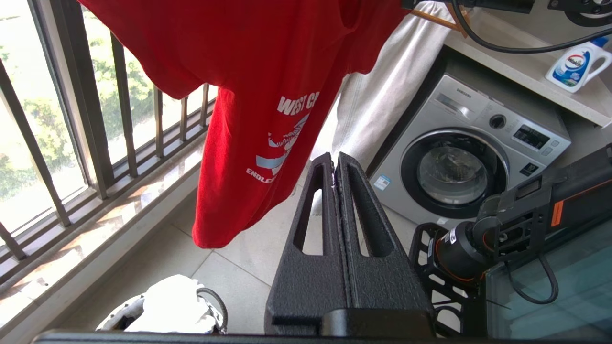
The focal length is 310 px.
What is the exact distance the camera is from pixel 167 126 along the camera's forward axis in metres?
1.217

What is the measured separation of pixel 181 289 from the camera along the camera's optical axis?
0.879 m

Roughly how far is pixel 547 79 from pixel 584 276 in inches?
33.36

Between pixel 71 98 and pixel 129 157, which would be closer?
pixel 71 98

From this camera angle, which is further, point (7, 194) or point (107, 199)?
point (107, 199)

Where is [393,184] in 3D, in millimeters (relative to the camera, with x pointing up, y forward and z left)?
(-53, 1627, -460)

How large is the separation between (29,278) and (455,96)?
1558 millimetres

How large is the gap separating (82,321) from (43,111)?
70.6cm

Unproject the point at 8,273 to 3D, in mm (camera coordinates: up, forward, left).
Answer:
(-263, 805, 785)

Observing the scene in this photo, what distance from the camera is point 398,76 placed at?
706 millimetres

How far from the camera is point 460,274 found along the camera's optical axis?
1.738 feet

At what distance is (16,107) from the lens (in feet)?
2.047

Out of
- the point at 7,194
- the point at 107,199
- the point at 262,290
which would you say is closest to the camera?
the point at 7,194

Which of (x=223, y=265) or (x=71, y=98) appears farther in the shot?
(x=223, y=265)

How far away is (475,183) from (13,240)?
1689 mm

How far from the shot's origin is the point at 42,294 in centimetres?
83.6

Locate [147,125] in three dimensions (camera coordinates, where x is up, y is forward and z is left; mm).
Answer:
(174, 1098, 570)

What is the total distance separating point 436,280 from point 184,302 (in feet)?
2.222

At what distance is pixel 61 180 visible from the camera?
939mm

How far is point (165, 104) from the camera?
44.39 inches

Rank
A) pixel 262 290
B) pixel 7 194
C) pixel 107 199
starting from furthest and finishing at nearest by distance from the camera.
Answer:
pixel 262 290 → pixel 107 199 → pixel 7 194

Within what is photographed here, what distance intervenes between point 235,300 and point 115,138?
744 millimetres

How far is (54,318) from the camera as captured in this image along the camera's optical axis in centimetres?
94.3
